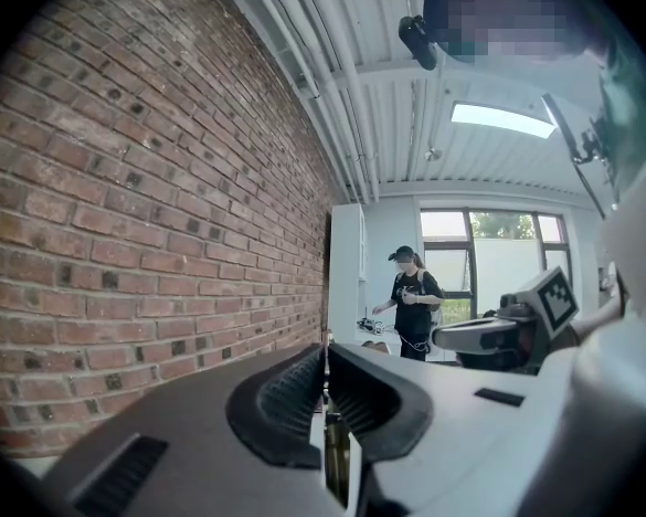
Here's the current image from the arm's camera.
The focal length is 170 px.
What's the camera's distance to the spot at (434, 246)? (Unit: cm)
I'd estimate 248.9 cm.
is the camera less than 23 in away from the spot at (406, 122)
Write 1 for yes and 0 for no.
0
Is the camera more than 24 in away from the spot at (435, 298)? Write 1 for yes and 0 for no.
1
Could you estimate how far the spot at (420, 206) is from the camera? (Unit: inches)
100.9 in from the camera.
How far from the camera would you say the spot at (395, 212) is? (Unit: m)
I'd estimate 2.499 m.
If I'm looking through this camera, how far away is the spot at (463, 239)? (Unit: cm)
Looks like 233.7 cm.
